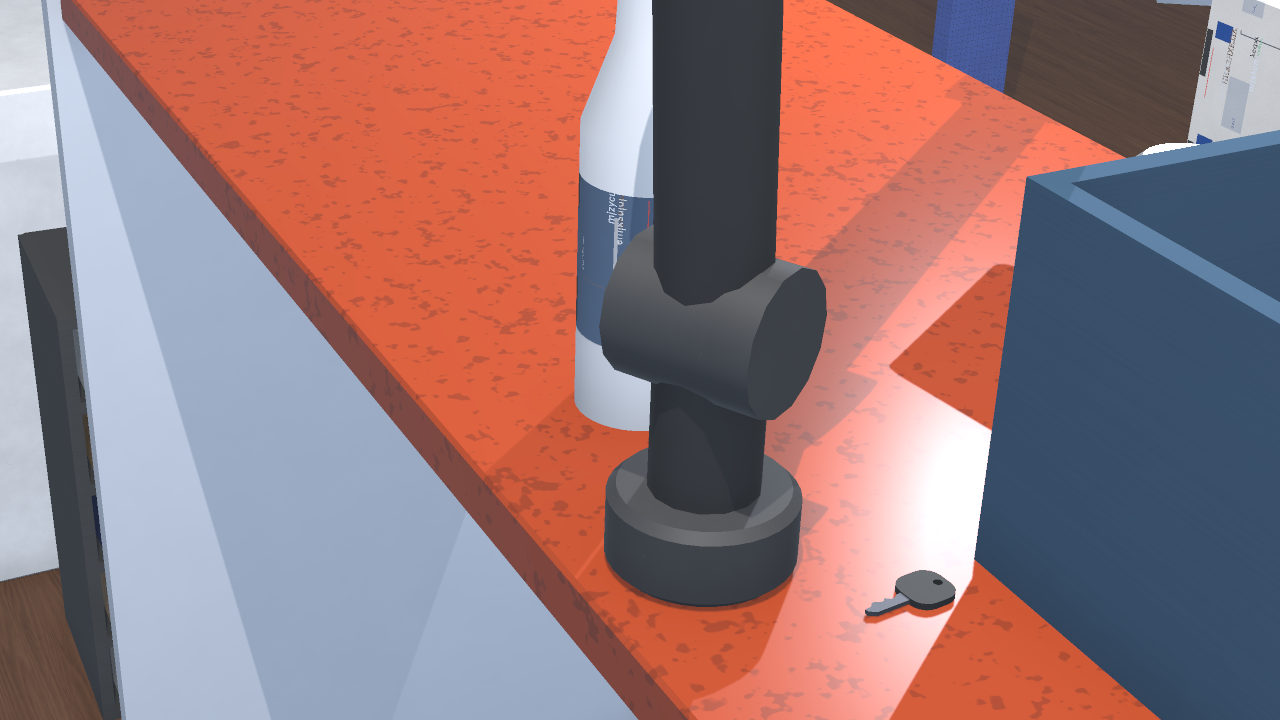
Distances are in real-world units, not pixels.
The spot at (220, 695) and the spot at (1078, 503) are 1.2 m apart.
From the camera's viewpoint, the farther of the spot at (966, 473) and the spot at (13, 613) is the spot at (13, 613).
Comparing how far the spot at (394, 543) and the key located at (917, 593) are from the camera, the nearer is the key located at (917, 593).
